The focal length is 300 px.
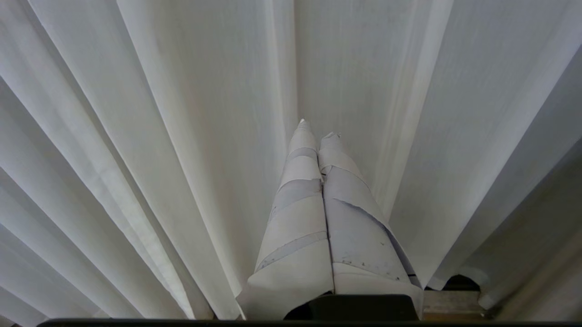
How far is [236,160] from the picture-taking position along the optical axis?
1.734 feet

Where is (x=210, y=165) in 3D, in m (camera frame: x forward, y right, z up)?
(0.510, -0.140, 0.004)

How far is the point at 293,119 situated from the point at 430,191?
31.7 cm

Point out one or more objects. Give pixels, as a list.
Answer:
- curtains [204,113]
- pale wooden sill strip [455,302]

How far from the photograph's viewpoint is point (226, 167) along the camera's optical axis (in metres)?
0.532

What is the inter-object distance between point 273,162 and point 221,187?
0.110 meters

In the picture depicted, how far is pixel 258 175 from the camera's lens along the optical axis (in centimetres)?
55.9

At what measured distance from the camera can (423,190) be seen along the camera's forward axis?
1.889ft

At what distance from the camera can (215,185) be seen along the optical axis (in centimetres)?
54.5

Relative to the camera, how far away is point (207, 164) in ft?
1.660

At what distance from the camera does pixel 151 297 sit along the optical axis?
0.825 m

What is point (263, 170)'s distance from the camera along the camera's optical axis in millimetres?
551

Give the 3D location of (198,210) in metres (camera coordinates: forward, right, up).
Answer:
(0.629, -0.199, -0.092)
